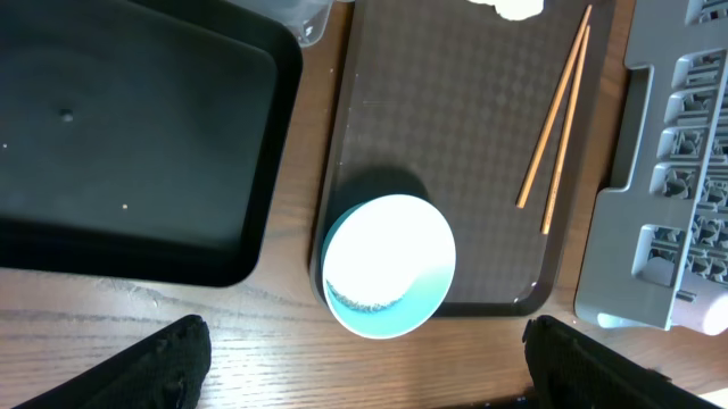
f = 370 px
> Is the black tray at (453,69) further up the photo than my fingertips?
yes
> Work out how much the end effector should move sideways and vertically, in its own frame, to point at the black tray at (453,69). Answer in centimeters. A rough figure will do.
right by 8, then up by 3
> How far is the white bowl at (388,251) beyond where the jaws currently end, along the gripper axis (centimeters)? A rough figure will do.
21
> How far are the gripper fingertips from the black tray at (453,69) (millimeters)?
313
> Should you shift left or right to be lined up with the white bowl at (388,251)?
right
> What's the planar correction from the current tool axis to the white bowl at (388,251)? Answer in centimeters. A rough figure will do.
right by 2, then down by 11
